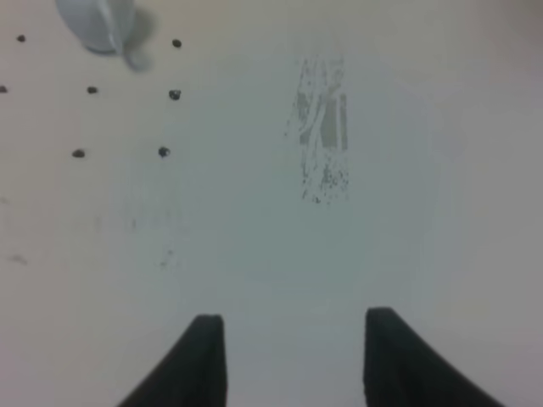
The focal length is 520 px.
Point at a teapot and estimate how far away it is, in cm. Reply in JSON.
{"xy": [100, 22], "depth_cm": 47.2}
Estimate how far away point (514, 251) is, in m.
0.398
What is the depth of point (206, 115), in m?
0.472
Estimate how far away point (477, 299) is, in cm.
37.8
